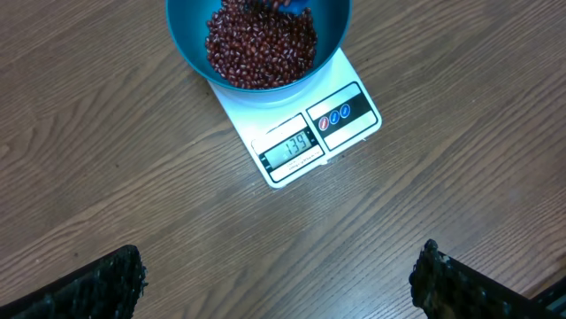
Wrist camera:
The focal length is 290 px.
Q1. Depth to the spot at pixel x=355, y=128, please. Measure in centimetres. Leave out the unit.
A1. 33.4

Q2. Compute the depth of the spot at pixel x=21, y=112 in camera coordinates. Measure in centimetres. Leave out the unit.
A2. 35.6

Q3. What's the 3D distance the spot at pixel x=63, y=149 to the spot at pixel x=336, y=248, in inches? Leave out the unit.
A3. 14.0

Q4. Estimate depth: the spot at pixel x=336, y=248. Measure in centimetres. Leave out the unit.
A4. 33.9

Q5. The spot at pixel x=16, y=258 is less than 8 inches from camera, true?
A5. No.

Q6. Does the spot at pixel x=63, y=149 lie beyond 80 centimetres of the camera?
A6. No.

